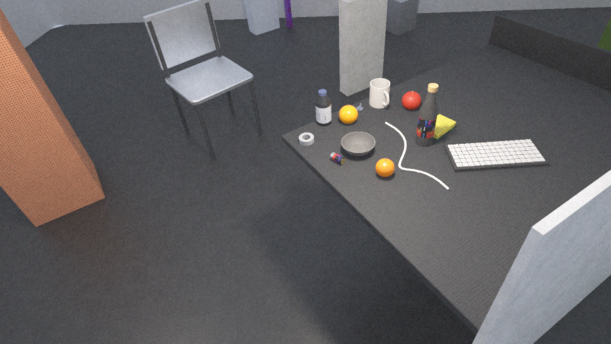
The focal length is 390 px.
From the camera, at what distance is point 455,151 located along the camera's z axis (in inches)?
52.19

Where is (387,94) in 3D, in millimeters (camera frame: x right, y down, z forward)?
(319, -301, 1507)

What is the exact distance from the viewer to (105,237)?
84.90 inches

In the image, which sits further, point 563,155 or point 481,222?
point 563,155

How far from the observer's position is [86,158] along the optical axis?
241.2 cm

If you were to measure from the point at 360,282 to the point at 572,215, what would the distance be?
1.282 meters

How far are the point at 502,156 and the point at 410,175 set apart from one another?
31.3 centimetres

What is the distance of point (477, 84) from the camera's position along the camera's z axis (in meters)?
1.653

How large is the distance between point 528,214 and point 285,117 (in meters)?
1.985

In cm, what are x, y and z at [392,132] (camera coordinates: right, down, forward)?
(32.6, -15.0, 145.7)

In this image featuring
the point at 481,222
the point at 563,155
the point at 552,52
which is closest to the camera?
the point at 481,222

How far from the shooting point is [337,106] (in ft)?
9.595

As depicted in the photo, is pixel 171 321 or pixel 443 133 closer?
pixel 443 133

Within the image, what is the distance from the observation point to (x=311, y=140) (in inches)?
56.27

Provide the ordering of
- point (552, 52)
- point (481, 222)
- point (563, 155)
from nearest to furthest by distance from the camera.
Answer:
1. point (481, 222)
2. point (563, 155)
3. point (552, 52)

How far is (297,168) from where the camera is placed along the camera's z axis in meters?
2.451

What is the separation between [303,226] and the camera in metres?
2.106

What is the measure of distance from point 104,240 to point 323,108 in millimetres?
1492

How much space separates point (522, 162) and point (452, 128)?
0.893 feet

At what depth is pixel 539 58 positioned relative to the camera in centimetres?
173.0

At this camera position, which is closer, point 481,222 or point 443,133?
point 481,222

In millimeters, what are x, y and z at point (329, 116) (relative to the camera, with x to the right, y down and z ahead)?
(90, -213, 1490)

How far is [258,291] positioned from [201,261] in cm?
36.3
